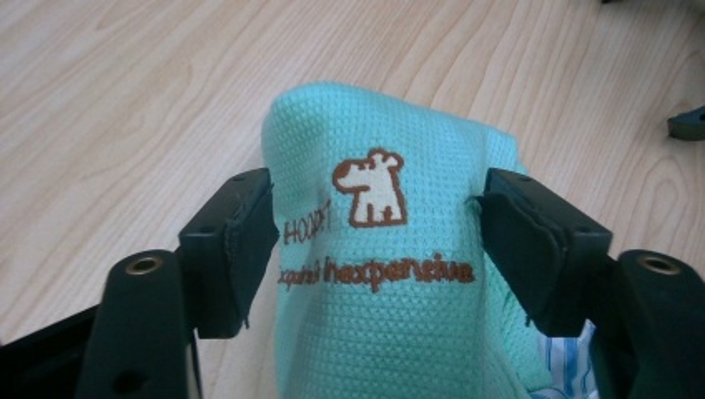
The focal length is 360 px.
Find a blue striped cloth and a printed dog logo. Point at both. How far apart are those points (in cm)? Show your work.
Blue striped cloth: at (566, 351), depth ≈ 13.3 cm
Printed dog logo: at (366, 178), depth ≈ 10.1 cm
Gap across the image ≈ 9.8 cm
Depth gap = 13.3 - 10.1 = 3.2 cm
Distance = √(gap across the image² + depth gap²) = √(9.8² + 3.2²) = 10.3 cm
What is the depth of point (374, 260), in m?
0.092
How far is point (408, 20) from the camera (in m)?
0.205
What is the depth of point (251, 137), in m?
0.177
